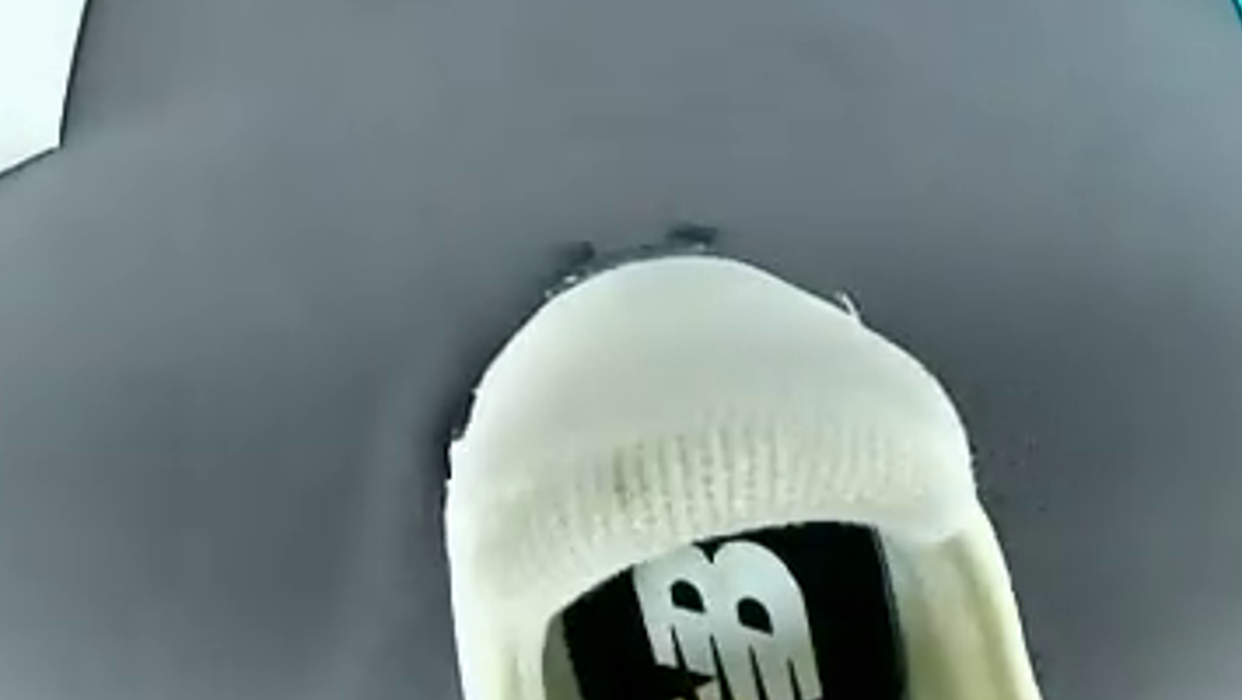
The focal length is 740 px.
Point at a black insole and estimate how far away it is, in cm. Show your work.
Position in the image: (771, 624)
Edge pixels: (572, 654), (900, 654)
Size in pixels = 900 − 572 = 328 px
Real size ≈ 6.1 cm
Distance from the camera = focal length × real size / size in pixels = 740 × 6.1 / 328 = 13.8 cm
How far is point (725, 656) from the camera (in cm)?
12.9
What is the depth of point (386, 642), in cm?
15.5
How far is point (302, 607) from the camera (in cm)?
15.2
